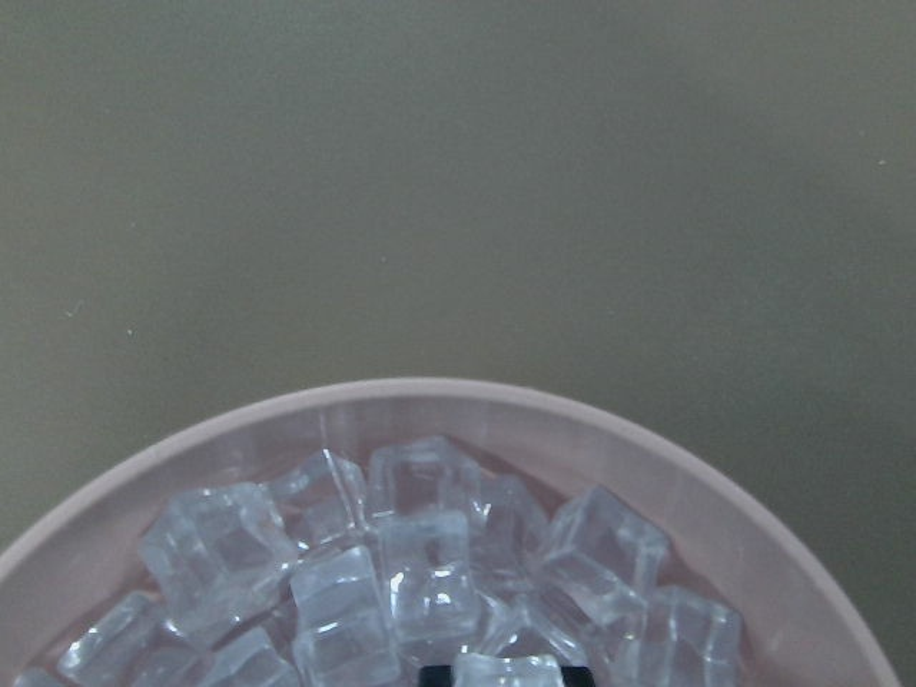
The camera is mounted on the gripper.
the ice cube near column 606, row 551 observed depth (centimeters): 16.5
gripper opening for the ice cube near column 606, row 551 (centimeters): 2.8
